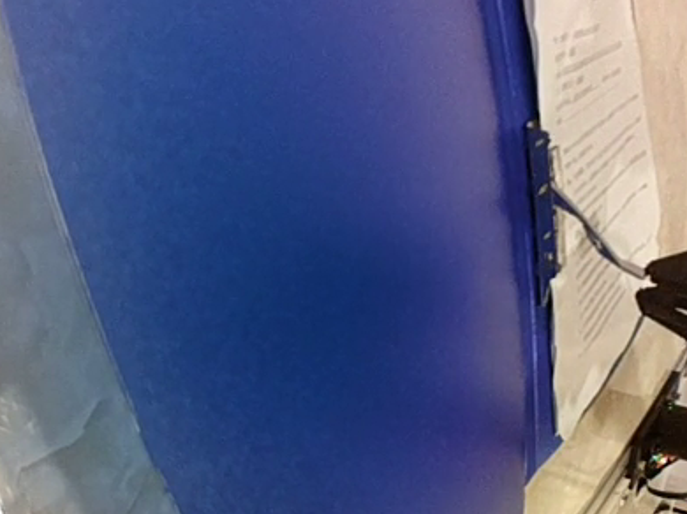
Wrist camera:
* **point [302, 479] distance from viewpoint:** 7.4 inches
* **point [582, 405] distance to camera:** 14.8 inches
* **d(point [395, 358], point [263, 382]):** 2.5 inches
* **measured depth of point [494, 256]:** 10.5 inches
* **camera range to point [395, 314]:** 8.4 inches
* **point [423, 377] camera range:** 9.2 inches
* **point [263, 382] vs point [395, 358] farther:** point [395, 358]
